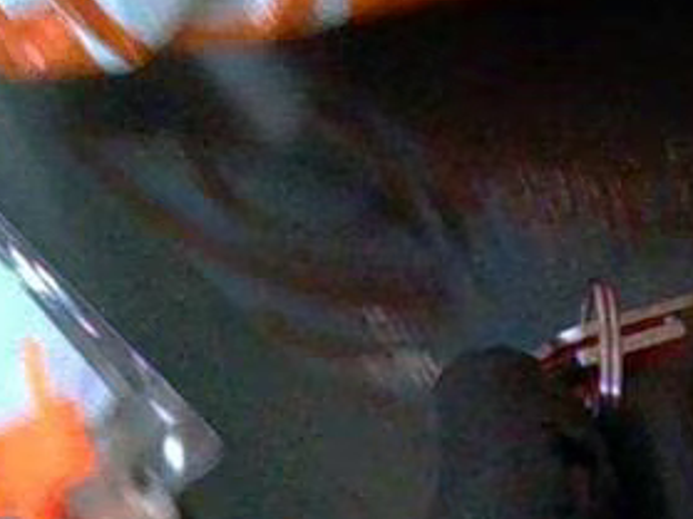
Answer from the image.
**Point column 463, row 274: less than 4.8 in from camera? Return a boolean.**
False

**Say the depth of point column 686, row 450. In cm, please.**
7.2 cm

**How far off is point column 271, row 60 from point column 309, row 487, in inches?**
4.2 in

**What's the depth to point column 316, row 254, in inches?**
8.5 in

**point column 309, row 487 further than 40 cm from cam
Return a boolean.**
False

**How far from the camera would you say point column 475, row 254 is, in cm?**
20.1 cm

